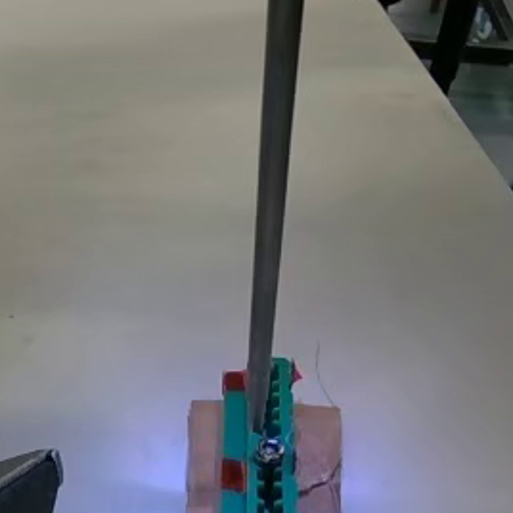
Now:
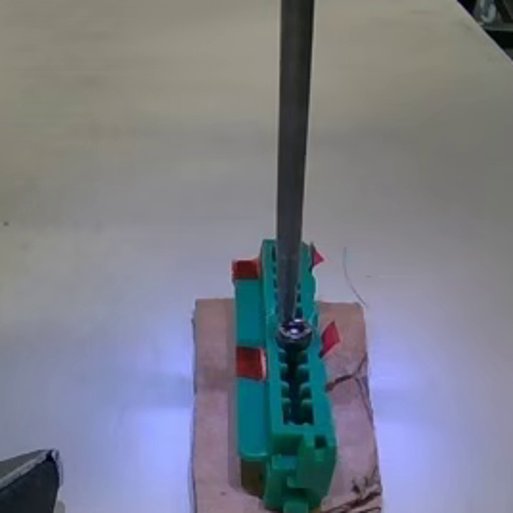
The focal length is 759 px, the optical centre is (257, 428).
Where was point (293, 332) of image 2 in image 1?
[269, 451]
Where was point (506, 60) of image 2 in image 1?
[479, 147]
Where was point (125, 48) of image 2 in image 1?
[124, 128]
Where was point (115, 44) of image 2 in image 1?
[115, 124]
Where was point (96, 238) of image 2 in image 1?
[95, 332]
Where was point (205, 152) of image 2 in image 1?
[196, 243]
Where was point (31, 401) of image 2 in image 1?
hidden
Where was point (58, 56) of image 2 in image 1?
[61, 135]
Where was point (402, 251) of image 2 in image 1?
[373, 351]
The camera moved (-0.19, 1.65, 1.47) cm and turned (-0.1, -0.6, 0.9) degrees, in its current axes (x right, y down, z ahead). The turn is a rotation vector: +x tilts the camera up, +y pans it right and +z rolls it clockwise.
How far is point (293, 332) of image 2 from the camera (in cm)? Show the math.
Same point in image 1: (269, 451)
Lens distortion: small
Without the rotation = (269, 451) rotated by (0.1, 0.6, -0.9) degrees = (277, 449)
Parallax in y = 449 - 332 = 117 px
Pixels from centre = 449 - 428 = 21 px
Depth = (focal length * move down - pixels from centre * move ahead) / parallax = (759 * 1.65 - 21 * 1.47) / 117 = (1252.35 - 30.87) / 117 = 1221.48 / 117 = 10.4 cm
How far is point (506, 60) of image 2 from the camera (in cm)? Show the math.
Same point in image 1: (479, 147)
Lens distortion: small
Without the rotation = (479, 147) rotated by (0.1, 0.6, -0.9) degrees = (483, 141)
Parallax in y = 141 - 60 = 81 px
Pixels from centre = 141 - 428 = -287 px
Depth = (focal length * move down - pixels from centre * move ahead) / parallax = (759 * 1.65 - (-287) * 1.47) / 81 = (1252.35 - (-421.89)) / 81 = 1674.24 / 81 = 20.7 cm
